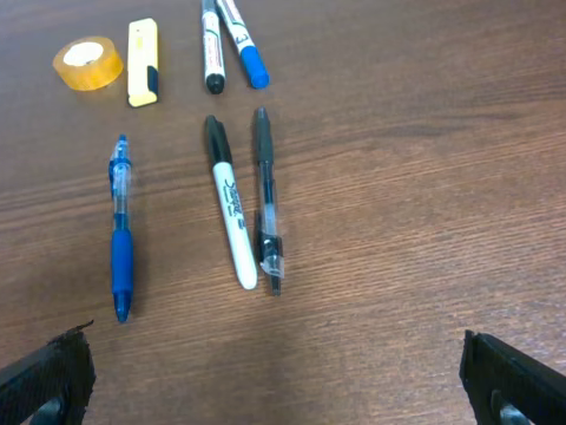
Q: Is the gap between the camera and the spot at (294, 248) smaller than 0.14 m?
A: No
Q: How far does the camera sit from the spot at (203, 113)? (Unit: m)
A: About 0.294 m
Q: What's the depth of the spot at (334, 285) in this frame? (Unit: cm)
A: About 20.4 cm
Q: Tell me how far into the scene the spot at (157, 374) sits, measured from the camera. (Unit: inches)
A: About 7.5 in
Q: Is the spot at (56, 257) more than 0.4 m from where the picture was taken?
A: No
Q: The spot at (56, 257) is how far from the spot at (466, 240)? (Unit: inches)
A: About 9.7 in
